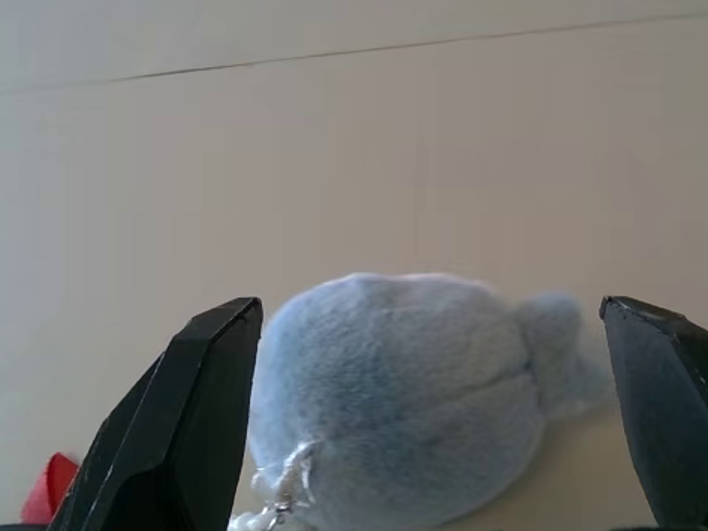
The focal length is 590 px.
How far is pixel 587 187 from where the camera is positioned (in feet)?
0.809

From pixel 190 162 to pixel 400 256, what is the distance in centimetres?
16.3

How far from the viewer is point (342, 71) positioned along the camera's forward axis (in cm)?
36.7

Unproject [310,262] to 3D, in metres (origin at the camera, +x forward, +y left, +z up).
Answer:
(0.268, 0.019, 0.001)

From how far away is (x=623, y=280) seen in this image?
213 millimetres

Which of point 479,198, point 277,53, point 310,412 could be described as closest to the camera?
point 310,412

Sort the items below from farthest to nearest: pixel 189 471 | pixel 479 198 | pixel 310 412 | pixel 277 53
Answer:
pixel 277 53 > pixel 479 198 > pixel 310 412 > pixel 189 471

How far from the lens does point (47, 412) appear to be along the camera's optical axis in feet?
0.851

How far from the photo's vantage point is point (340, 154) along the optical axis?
1.026 feet

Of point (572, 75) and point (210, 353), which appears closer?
point (210, 353)

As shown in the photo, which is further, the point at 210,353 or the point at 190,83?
the point at 190,83

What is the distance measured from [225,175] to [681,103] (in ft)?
0.767

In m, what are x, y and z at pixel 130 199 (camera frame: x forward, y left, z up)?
(0.346, 0.128, 0.038)

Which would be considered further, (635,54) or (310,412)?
(635,54)

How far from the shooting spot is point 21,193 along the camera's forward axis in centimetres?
39.1

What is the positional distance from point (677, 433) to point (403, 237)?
0.180 m

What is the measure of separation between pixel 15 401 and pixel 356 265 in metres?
0.166

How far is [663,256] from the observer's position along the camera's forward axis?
214mm

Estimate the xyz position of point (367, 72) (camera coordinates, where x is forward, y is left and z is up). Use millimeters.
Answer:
(357, -8, 116)

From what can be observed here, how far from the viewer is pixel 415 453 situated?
0.514 feet

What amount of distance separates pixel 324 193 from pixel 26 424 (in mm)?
169

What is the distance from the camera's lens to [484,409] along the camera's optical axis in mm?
159

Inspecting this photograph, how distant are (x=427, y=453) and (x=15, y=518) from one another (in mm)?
171
